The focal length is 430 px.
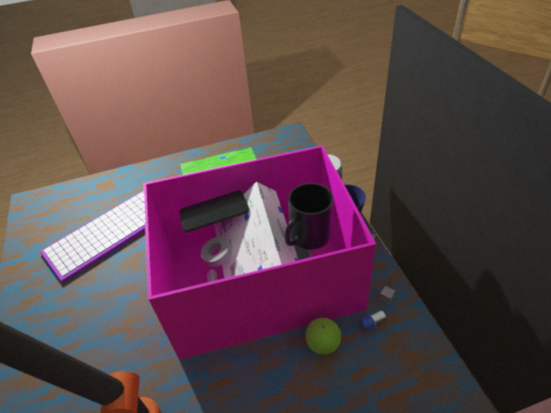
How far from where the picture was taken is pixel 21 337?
0.552 meters

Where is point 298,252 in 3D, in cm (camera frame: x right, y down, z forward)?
(5.2, 10.7, 101.0)

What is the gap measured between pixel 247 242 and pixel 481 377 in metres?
0.990

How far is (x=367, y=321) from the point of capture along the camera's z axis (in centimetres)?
87.1

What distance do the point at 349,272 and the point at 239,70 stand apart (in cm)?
152.2

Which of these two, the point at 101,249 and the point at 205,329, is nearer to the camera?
the point at 205,329

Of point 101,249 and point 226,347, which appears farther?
point 101,249

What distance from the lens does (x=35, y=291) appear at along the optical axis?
1.016m

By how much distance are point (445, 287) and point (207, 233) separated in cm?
85.4

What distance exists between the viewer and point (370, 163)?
87.44 inches

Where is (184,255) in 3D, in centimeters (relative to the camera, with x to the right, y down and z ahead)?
(-22.3, 12.0, 105.5)

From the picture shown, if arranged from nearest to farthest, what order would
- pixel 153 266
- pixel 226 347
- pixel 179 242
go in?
pixel 153 266, pixel 226 347, pixel 179 242

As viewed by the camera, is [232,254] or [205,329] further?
[232,254]

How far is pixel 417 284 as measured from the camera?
1.641 meters

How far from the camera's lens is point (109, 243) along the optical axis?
108.2 cm

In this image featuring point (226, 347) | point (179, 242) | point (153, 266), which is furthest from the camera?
point (179, 242)

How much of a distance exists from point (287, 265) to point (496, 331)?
0.828 m

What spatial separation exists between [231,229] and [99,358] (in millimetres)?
376

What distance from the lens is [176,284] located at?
996 mm

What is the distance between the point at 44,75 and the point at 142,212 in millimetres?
1062

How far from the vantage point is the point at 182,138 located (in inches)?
87.80

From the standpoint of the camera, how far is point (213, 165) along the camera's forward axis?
3.257 feet

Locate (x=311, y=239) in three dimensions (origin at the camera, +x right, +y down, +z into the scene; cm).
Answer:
(7.1, 6.5, 84.2)
